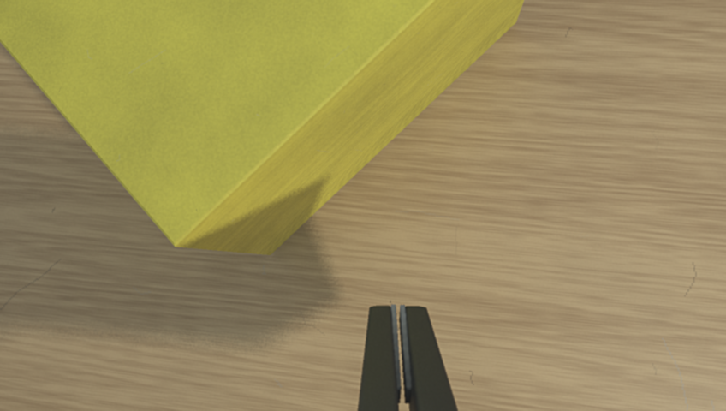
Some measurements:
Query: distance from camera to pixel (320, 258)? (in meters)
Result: approx. 0.240 meters
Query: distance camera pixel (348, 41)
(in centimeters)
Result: approx. 15.1 centimeters
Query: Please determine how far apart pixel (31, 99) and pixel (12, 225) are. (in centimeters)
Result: approx. 6.1 centimeters
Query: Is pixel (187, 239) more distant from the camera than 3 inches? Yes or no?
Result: yes
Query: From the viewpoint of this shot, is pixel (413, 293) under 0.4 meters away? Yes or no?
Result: yes
